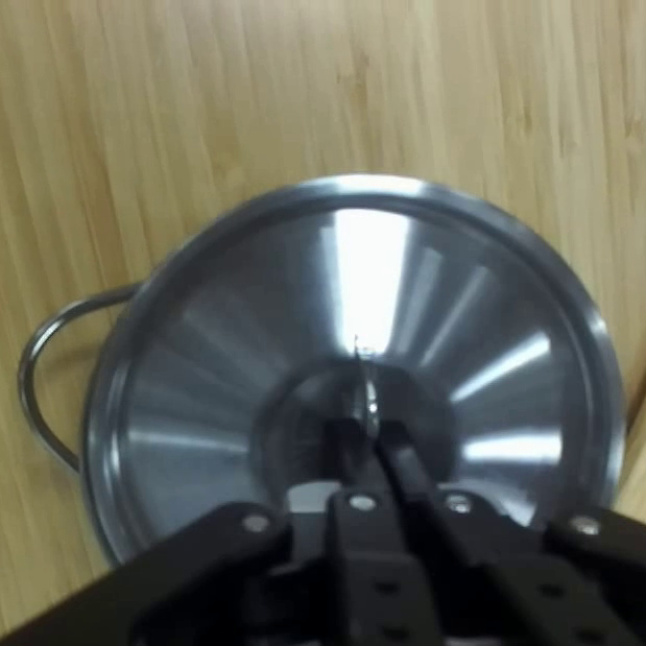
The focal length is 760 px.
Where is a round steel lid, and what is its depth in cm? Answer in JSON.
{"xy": [365, 269], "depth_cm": 16.6}
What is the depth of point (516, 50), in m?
0.223
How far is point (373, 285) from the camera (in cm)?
16.6
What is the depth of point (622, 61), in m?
0.226
